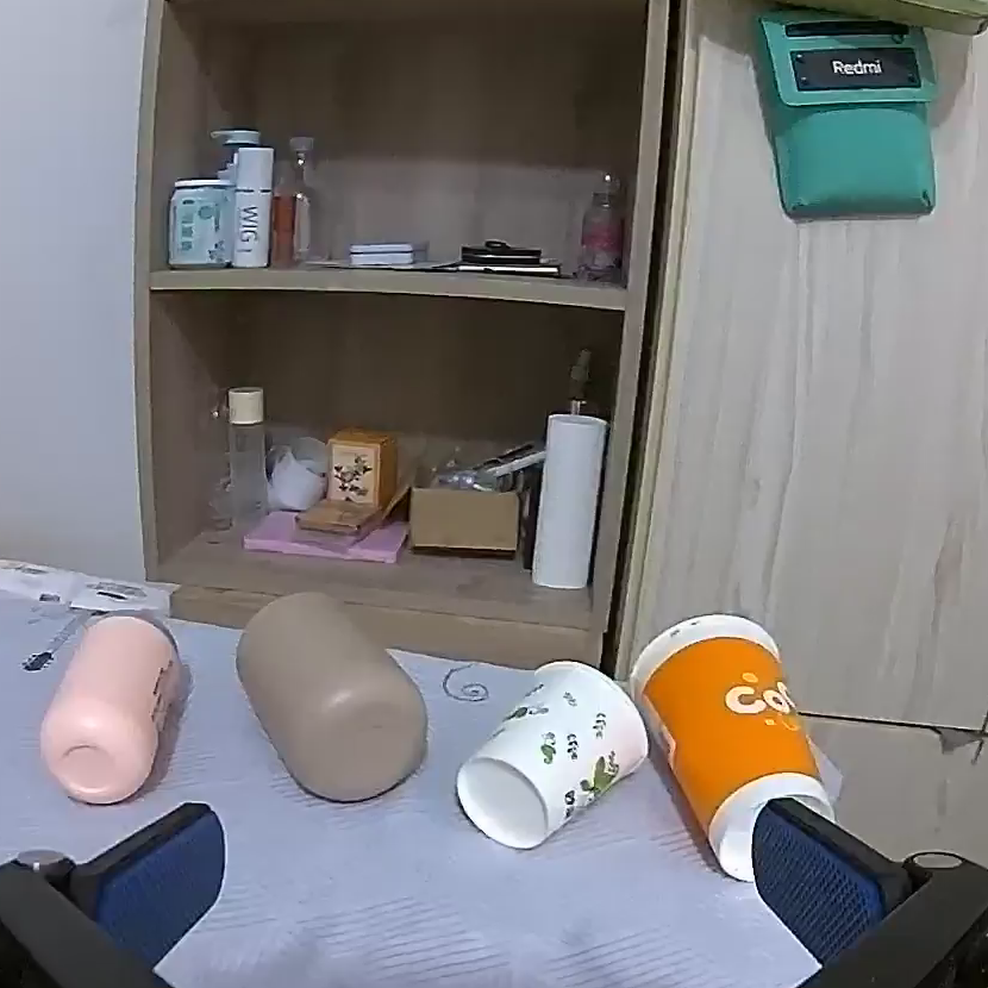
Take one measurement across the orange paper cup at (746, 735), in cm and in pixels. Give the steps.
Real size ~ 7.0 cm
Opposite edges: (673, 771), (796, 712)
Size in the image = sqrt((796 - 673)**2 + (771 - 712)**2) = 136 px
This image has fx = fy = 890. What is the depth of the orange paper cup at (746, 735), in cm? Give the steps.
Distance from the camera = focal length * real size / size in the image = 890 * 7.0 / 136 = 45.8 cm
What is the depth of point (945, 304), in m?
0.65
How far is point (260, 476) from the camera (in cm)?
103.1
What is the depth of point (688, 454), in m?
0.74
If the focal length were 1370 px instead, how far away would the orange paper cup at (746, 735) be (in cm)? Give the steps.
Distance from the camera = focal length * real size / size in the image = 1370 * 7.0 / 136 = 70.5 cm
